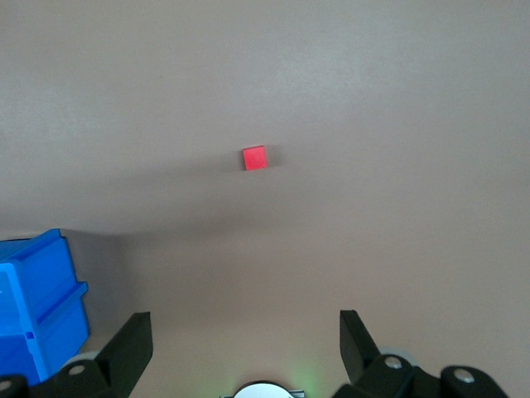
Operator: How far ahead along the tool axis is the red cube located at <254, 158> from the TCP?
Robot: around 15.4 in
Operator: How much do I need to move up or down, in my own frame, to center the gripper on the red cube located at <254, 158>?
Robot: 3.4 in up
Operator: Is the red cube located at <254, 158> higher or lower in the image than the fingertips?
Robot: higher
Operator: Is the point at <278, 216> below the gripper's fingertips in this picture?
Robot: no
